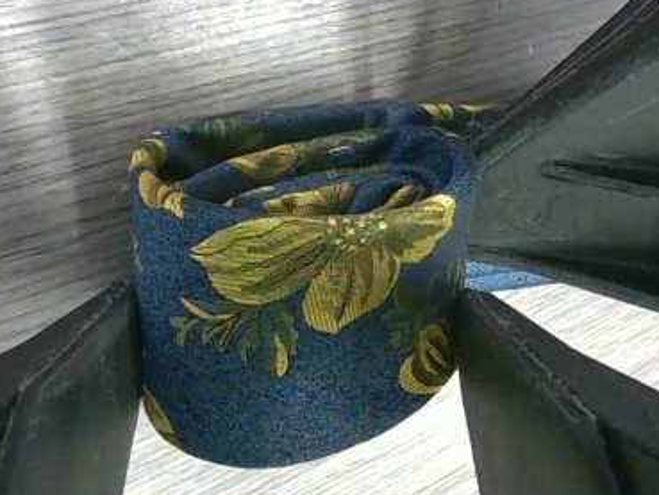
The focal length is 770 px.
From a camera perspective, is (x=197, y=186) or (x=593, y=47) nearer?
(x=197, y=186)

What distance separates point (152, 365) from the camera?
130 mm

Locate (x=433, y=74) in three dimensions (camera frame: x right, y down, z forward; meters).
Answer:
(0.024, -0.040, 0.177)

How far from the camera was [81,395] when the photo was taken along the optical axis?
108mm

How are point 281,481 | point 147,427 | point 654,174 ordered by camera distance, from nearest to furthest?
point 654,174 → point 147,427 → point 281,481

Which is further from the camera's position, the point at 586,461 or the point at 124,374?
the point at 124,374

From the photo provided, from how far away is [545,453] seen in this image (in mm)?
96

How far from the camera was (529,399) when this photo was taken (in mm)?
102

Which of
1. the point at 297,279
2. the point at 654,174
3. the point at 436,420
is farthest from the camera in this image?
the point at 436,420

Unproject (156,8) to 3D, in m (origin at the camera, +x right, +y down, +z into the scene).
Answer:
(-0.031, -0.043, 0.134)

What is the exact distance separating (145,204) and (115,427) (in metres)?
0.037

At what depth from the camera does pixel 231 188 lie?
0.416ft

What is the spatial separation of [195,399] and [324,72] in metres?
0.073

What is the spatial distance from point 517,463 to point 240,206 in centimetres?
5.5

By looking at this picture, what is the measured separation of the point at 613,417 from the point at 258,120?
0.087 meters

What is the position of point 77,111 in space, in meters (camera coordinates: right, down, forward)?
(-0.045, -0.024, 0.134)

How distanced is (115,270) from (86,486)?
0.166 ft

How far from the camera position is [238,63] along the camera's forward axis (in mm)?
148

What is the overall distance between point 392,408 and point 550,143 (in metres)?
0.061

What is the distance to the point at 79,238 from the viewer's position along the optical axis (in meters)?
0.144

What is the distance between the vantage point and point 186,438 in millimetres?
129

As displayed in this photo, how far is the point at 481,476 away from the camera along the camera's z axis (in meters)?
0.130

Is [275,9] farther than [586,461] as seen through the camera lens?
Yes
